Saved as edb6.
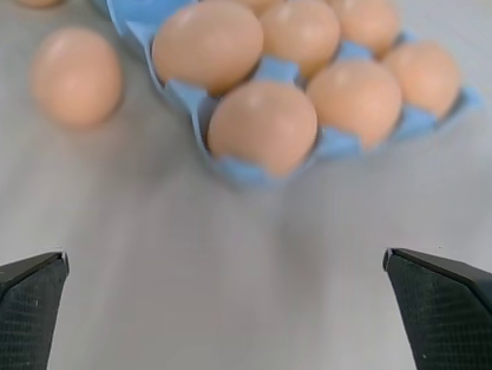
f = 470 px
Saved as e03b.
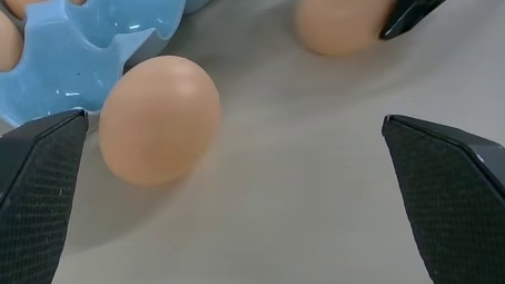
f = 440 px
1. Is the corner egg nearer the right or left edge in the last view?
Left.
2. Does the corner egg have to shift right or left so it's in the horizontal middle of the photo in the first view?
Left.
